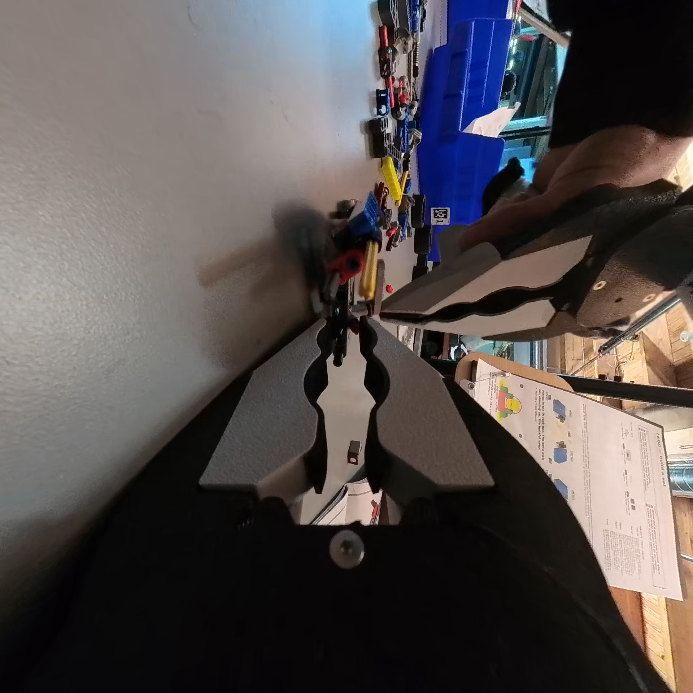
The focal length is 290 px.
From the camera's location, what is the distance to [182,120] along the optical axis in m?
0.069

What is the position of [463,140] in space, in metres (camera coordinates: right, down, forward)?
(0.143, -0.249, 0.353)

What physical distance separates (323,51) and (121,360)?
0.153m

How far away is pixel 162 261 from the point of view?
0.223 feet

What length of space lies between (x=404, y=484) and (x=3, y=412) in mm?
75

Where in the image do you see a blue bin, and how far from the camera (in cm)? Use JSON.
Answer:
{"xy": [457, 132], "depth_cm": 34.7}

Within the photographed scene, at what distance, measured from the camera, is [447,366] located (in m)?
0.867

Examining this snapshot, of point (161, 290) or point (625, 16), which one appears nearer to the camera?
point (161, 290)

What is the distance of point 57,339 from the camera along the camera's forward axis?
0.168 ft

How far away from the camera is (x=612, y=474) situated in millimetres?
498

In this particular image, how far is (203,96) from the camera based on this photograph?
74 millimetres

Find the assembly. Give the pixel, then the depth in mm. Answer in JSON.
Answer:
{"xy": [348, 258], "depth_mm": 107}

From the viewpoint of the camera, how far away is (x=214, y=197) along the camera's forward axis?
0.080 metres

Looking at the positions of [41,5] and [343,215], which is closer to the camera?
[41,5]

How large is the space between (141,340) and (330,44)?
15.9 cm

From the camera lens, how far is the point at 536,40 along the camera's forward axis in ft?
15.518

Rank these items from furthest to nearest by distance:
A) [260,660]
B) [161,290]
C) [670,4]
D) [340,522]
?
[340,522] → [670,4] → [161,290] → [260,660]

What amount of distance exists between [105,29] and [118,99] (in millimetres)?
11

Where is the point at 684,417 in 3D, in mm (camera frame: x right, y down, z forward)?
(3076, 641, 2643)
